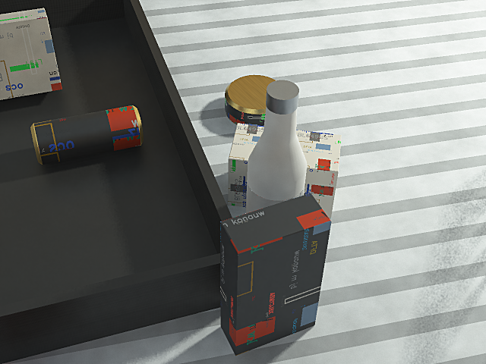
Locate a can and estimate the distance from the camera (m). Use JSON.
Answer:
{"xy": [247, 99], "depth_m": 0.958}

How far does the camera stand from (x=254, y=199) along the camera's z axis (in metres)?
0.728

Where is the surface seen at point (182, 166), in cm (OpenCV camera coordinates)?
(-7.7, -2.0, 91.0)

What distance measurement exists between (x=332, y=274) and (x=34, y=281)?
32.8 centimetres

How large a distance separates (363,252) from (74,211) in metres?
0.343

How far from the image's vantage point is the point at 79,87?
1022mm

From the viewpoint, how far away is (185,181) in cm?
89.0

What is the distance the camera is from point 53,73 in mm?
970

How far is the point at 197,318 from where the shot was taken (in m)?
0.750

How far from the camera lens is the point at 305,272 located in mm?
669

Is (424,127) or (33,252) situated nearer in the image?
(33,252)

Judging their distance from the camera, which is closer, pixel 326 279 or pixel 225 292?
pixel 225 292

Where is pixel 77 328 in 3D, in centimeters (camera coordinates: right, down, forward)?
(-16.4, 14.6, 70.6)

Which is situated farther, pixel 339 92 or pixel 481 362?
pixel 339 92

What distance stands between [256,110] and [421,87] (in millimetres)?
267

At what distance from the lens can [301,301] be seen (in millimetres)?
701

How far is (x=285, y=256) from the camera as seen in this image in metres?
0.638

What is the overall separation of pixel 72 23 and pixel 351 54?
0.443 meters
